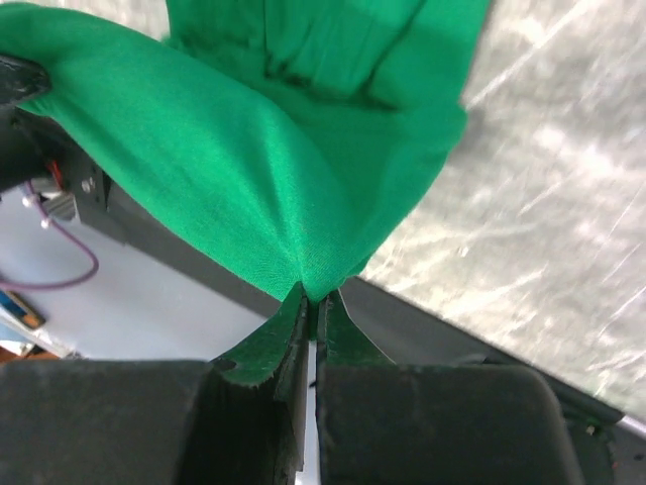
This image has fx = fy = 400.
> whether the spot at pixel x=404, y=91 is farther from the viewer than the spot at pixel x=556, y=428
Yep
> The spot at pixel x=290, y=356 closer than the spot at pixel x=115, y=30?
Yep
> Which is at a greater distance from the camera, the spot at pixel x=558, y=248 or the spot at pixel x=40, y=98?
The spot at pixel x=558, y=248
> Checking: how far is the spot at pixel x=88, y=67 from my camera right now? Give it in centimeters.
19 centimeters
> Any idea how far the spot at pixel x=40, y=98 is from the spot at pixel x=556, y=428? Give it in centimeters.
25 centimeters
